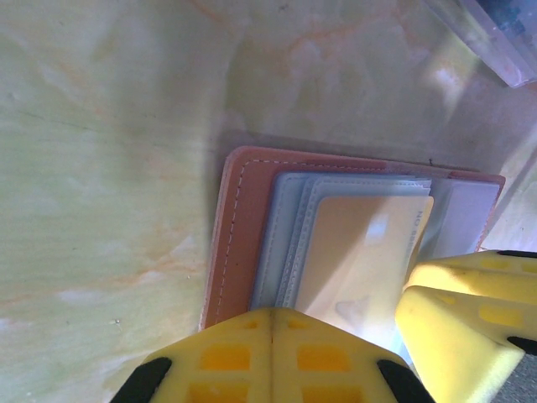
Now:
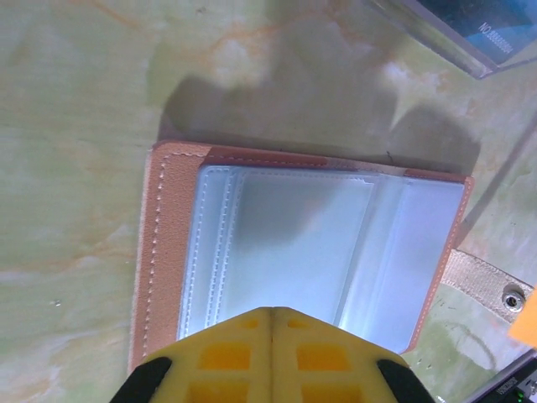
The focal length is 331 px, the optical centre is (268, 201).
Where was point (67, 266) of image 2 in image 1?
[130, 283]
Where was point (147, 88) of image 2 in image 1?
[225, 89]
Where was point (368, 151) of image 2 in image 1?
[414, 158]
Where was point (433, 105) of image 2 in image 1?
[472, 112]
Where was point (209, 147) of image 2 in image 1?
[284, 153]
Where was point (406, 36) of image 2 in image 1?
[459, 42]
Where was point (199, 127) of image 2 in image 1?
[270, 132]
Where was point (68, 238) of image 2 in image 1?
[134, 253]
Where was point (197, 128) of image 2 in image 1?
[268, 133]
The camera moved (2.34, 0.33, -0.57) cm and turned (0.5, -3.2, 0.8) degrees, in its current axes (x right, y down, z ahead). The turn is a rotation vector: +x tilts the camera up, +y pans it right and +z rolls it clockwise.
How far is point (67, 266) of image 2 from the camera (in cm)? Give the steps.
In image 1: (130, 283)
Lens distortion: small
With the camera's turn undone = (130, 283) rotated by (-0.5, 3.2, -0.8) degrees = (152, 286)
Disparity in x = 152 − 67 = 85 px
Pixels from centre = 152 − 268 = -116 px
Depth = (focal length × move right − pixels from centre × move ahead) ÷ disparity = (331 × 2.34 − (-116) × (-0.57)) ÷ 85 = (774.54 − 66.12) ÷ 85 = 708.42 ÷ 85 = 8.3 cm
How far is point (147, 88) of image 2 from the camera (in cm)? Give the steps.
In image 1: (225, 89)
Lens distortion: small
With the camera's turn undone = (225, 89) rotated by (-0.5, 3.2, -0.8) degrees = (242, 93)
Disparity in x = 242 − 147 = 95 px
Pixels from centre = 242 − 268 = -26 px
Depth = (focal length × move right − pixels from centre × move ahead) ÷ disparity = (331 × 2.34 − (-26) × (-0.57)) ÷ 95 = (774.54 − 14.82) ÷ 95 = 759.72 ÷ 95 = 8.0 cm
